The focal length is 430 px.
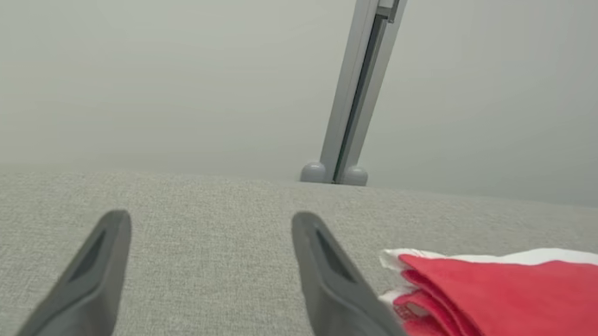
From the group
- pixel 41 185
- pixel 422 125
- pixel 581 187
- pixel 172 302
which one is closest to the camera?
pixel 172 302

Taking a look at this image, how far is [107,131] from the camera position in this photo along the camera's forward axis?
0.660 meters

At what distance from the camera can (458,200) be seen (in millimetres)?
420

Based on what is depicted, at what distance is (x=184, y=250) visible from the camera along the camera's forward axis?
10.95 inches

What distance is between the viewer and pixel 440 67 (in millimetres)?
680

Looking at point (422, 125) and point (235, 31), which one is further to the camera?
point (422, 125)

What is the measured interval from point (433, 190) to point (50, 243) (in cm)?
64.9

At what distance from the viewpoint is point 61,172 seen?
363 mm

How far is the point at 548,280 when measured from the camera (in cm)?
21.1

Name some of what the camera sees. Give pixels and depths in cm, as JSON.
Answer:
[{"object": "garment", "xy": [544, 327], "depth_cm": 18.0}, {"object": "metal post", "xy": [364, 70], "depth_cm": 67.9}]

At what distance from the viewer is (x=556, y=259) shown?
233 millimetres

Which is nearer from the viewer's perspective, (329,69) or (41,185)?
(41,185)

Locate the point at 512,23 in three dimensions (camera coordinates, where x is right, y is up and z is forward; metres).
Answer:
(0.292, 0.200, 0.660)

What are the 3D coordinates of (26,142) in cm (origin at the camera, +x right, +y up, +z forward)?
(-45.5, 4.5, 65.2)

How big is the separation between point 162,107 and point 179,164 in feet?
0.338

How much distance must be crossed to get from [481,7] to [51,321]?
0.691m

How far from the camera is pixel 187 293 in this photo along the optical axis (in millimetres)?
241

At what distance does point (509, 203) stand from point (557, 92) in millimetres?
371
